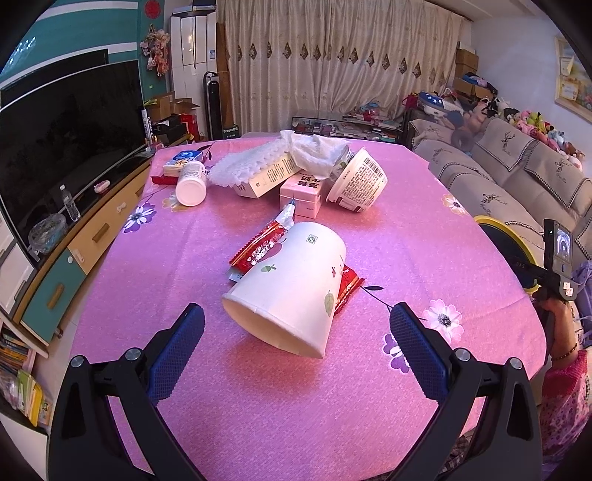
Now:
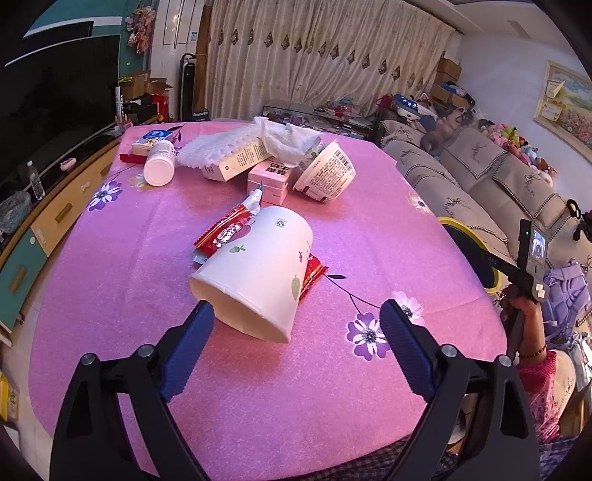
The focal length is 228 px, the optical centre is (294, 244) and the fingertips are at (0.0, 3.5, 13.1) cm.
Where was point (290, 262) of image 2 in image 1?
[322, 278]
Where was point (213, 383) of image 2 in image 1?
[248, 397]
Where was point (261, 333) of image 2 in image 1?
[296, 349]
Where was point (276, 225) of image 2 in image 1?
[307, 242]
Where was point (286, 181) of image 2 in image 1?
[319, 193]
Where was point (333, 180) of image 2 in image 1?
[365, 189]
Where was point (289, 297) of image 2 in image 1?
[322, 313]
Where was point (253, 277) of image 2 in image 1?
[284, 295]
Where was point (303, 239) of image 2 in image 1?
[335, 254]
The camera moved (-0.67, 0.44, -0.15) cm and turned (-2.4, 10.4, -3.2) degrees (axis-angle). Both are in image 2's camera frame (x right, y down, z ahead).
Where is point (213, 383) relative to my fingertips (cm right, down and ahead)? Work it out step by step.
Same point in image 1: (248, 397)
Lens distortion: too large to triangulate
Estimated depth ~ 13.7 cm
Right of the camera ~ -5.9 cm
Down from the camera ~ 10.2 cm
From the fingertips = (right, down, depth) - fingertips = (-5.9, 10.2, 13.7) - (0.0, 3.5, 13.1) = (-5.9, 6.7, 0.6) cm
If I closed now, would that point be between the fingertips? no
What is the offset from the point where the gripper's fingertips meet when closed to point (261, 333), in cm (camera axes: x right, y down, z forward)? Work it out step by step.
Same point in image 1: (296, 349)
Lens distortion: too large to triangulate
Estimated depth ~ 16.5 cm
Right of the camera ~ -2.5 cm
Down from the camera ~ 6.9 cm
From the fingertips = (right, down, depth) - fingertips = (-2.5, 6.9, 16.5) - (0.0, 3.5, 13.1) = (-2.5, 3.4, 3.4) cm
If I closed now, would that point be between the fingertips? no
